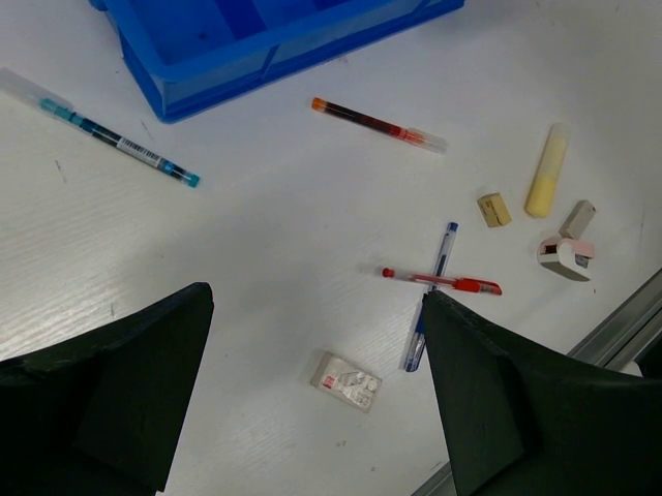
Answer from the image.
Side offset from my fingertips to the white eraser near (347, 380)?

Looks like 1.9 cm to the right.

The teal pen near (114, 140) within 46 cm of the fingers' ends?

yes

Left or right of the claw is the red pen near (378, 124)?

Right.

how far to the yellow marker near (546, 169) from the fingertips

It measures 40.5 cm.

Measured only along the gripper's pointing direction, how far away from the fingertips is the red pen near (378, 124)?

24.2 cm from the fingertips.

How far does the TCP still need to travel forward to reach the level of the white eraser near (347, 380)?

4.8 cm or so.

